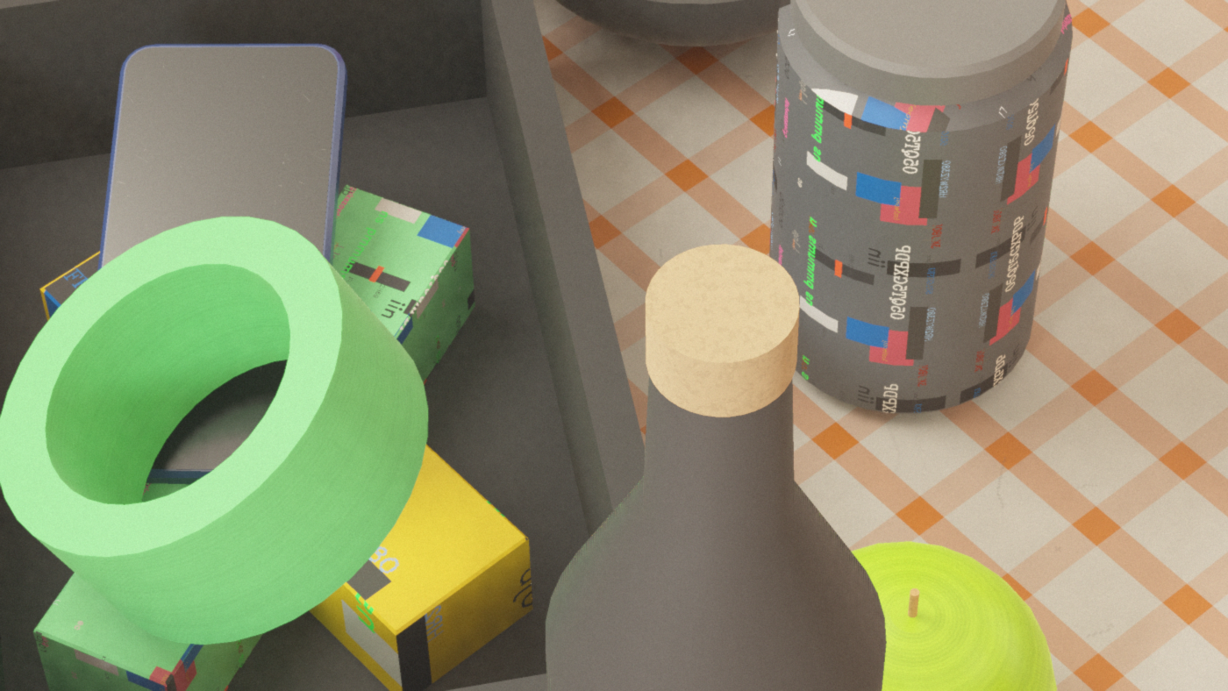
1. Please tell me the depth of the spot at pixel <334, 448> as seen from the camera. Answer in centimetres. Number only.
83.2
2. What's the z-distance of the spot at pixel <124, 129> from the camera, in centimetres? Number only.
96.4
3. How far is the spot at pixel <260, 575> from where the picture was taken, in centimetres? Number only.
83.8
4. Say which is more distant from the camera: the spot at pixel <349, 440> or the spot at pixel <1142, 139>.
spot at pixel <1142, 139>
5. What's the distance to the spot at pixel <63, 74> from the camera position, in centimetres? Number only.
102.2
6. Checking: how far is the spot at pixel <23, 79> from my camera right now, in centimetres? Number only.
102.0
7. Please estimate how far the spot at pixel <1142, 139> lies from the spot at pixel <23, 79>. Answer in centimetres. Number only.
36.4
